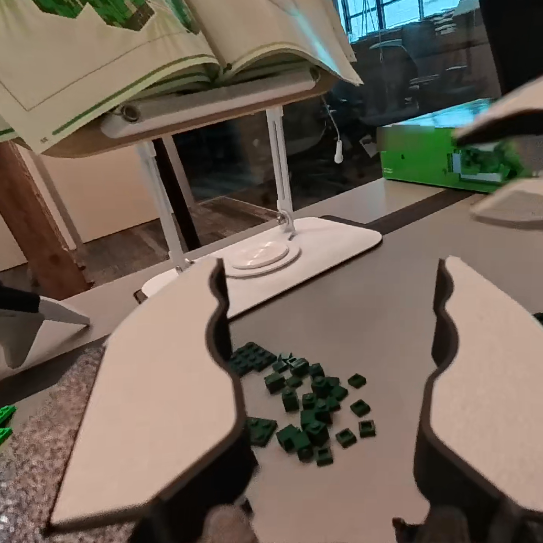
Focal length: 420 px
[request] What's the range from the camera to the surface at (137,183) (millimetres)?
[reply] Roughly 3766 mm.
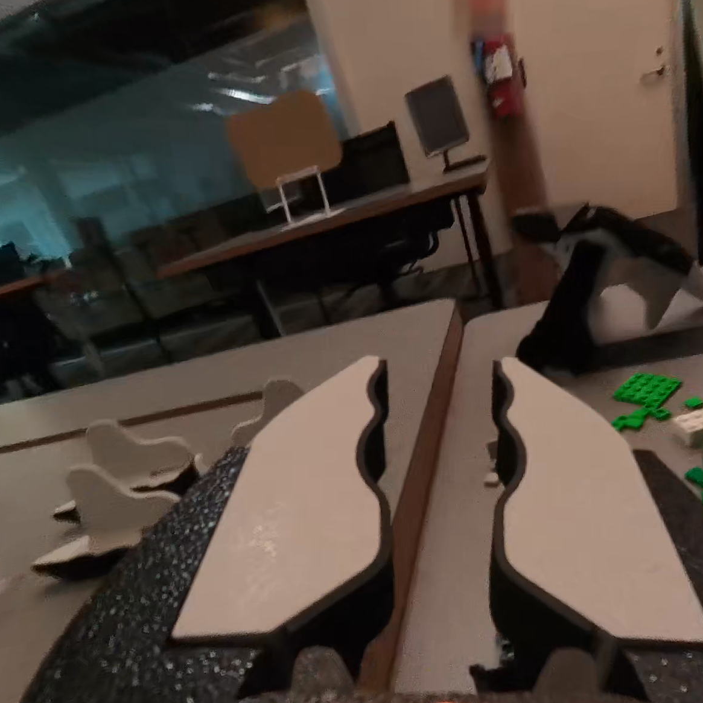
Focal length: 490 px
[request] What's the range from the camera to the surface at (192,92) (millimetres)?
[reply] Roughly 4052 mm.
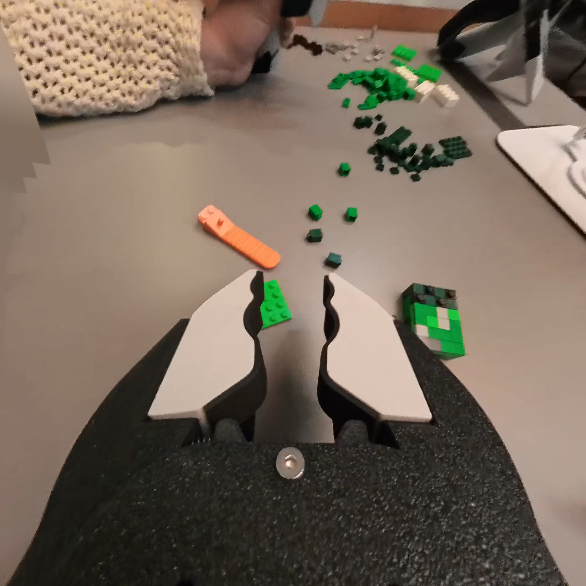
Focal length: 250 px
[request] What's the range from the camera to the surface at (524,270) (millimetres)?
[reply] Roughly 220 mm.
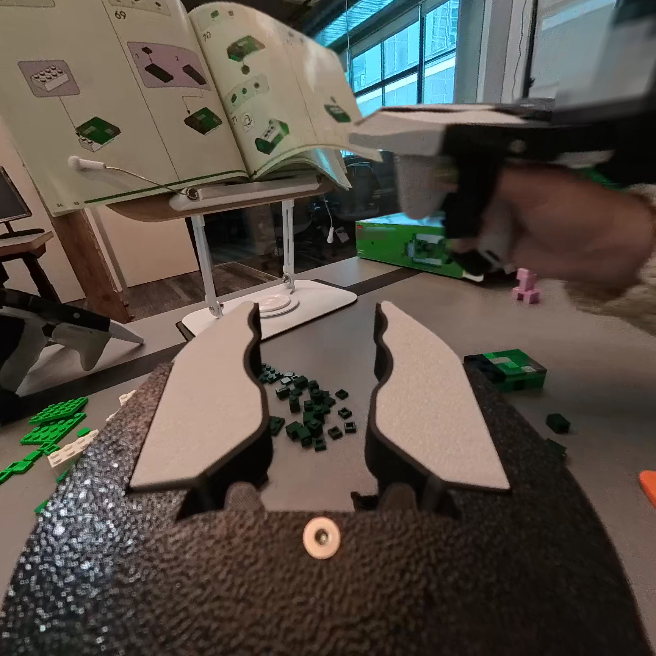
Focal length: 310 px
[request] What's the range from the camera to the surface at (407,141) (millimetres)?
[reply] Roughly 172 mm.
